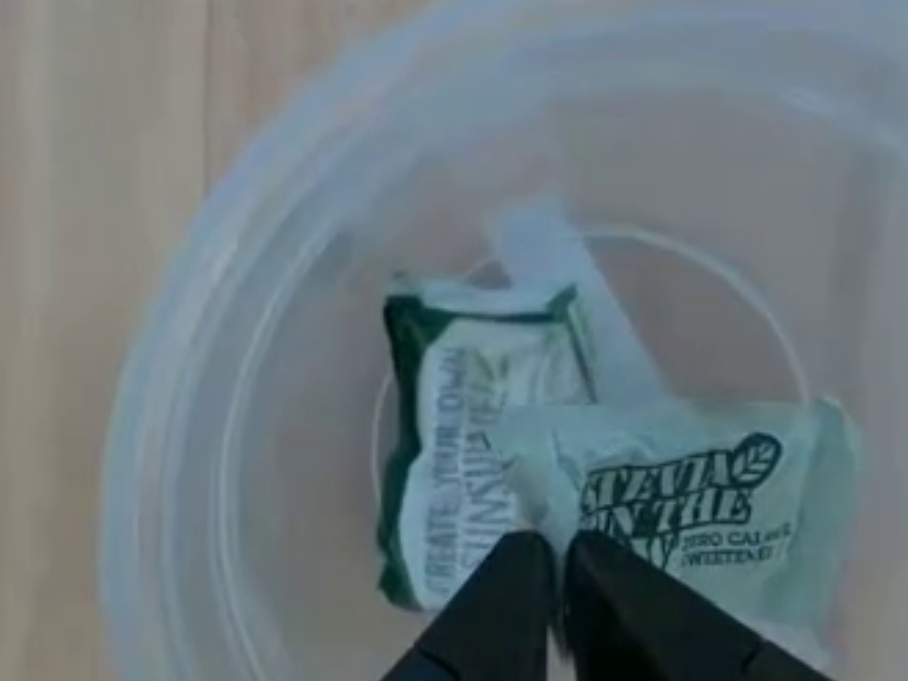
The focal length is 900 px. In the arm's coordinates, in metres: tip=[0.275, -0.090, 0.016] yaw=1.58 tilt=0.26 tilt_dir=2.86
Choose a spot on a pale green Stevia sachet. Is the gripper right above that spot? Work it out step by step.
Pale green Stevia sachet: pixel (713, 481)
Where the gripper would land: (535, 538)
Offset right in the image ≈ 0.024 m
Offset up in the image ≈ 0.007 m
Image right, in the arm's axes = (cos(yaw), sin(yaw)) = (cos(1.58), sin(1.58)) = (-0.009, 1.000)
Image up, in the arm's axes = (-sin(yaw), cos(yaw)) = (-1.000, -0.009)
Move = offset right * image right + offset up * image up = 0.024 * (-0.009, 1.000) + 0.007 * (-1.000, -0.009) = (-0.007, 0.024) m
New position = tip + move = (0.275, -0.090) + (-0.007, 0.024) = (0.268, -0.066) m
Length of the move = sqrt((-0.007)^2 + 0.024^2) = 0.025 m
Lined up (within 0.02 m)? 0.025 >= 0.02, so no
